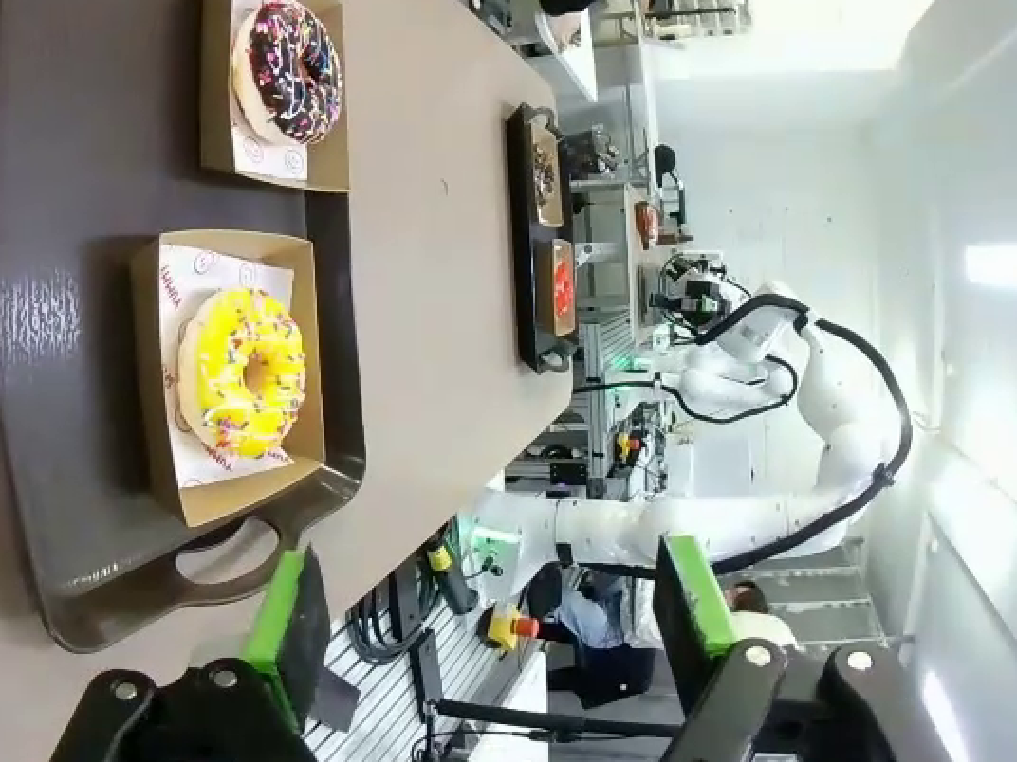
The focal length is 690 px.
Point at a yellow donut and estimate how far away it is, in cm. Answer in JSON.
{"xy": [243, 347], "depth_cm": 35.0}
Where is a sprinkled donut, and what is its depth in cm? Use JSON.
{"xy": [285, 57], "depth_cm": 37.2}
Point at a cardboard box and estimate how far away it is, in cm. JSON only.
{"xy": [209, 503], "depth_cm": 35.8}
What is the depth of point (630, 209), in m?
2.688
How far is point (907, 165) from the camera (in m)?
3.768
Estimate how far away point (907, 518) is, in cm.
388.8
